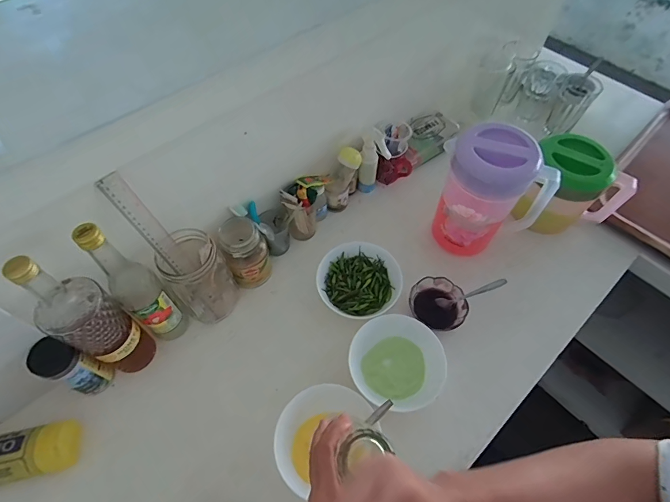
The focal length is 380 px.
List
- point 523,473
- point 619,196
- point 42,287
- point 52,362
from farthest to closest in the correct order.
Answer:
point 619,196
point 52,362
point 42,287
point 523,473

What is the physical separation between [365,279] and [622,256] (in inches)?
20.20

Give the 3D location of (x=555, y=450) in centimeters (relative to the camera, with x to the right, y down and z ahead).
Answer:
(19.1, 17.2, 33.0)

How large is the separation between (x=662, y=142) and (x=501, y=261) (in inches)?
22.32

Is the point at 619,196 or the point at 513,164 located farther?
the point at 619,196

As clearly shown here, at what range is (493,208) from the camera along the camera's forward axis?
0.60 m

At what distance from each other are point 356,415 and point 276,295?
25.8 cm

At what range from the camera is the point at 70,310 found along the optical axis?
462 millimetres

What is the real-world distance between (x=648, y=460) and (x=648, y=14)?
2.63 metres

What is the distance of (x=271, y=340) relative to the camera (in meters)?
0.67

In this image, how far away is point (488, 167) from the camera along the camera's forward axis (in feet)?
1.85

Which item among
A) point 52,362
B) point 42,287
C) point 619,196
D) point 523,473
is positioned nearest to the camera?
point 523,473

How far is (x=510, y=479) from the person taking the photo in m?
0.29

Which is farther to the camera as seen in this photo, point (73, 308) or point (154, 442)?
point (154, 442)

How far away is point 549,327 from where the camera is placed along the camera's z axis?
699 millimetres

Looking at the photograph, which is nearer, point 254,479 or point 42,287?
point 42,287

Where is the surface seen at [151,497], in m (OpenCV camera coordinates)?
(-0.250, 0.335, 0.520)

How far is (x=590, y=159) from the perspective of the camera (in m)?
0.66

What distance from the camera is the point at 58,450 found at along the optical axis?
50.8 cm

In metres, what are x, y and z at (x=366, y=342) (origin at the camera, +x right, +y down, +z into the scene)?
(0.050, 0.143, 0.596)

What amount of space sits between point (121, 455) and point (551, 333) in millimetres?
728

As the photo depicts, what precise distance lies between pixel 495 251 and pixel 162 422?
0.64 m

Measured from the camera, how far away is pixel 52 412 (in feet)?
1.89
